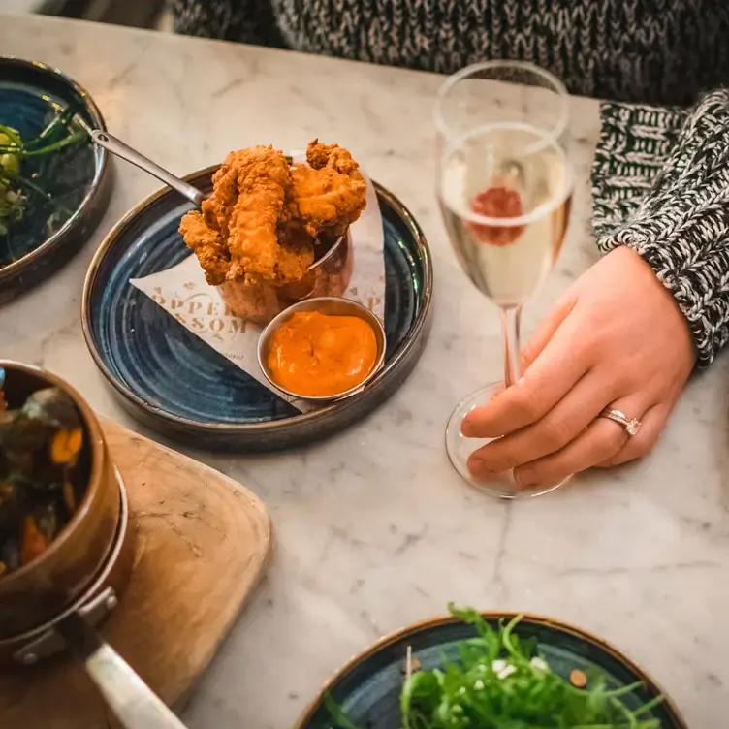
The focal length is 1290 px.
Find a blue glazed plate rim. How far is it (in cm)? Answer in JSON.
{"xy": [276, 424], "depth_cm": 70.3}
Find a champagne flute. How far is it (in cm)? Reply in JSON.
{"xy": [501, 208], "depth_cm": 62.5}
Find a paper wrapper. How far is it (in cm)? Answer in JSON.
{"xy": [245, 334], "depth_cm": 76.3}
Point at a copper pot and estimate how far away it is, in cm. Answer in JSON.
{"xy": [293, 293], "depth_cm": 74.6}
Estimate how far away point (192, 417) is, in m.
0.727
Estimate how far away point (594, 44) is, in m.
0.838
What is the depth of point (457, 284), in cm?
78.1
